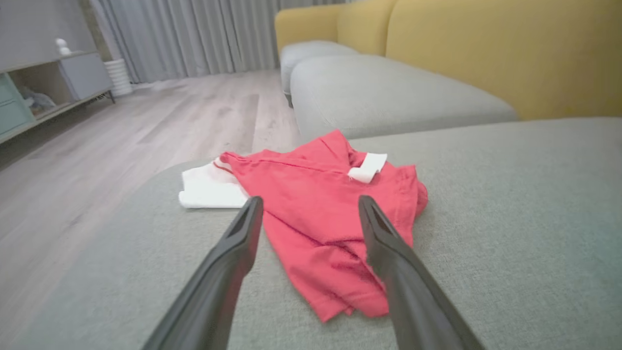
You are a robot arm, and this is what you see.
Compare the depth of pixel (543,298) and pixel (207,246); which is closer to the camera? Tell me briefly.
Pretty sure it's pixel (543,298).
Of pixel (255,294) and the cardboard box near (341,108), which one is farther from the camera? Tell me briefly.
This image doesn't seem to have a cardboard box in it.
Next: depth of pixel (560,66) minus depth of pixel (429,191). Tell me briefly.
0.299 m behind.
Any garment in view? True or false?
true
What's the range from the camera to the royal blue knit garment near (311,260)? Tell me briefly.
No royal blue knit garment in view, so I can't say.
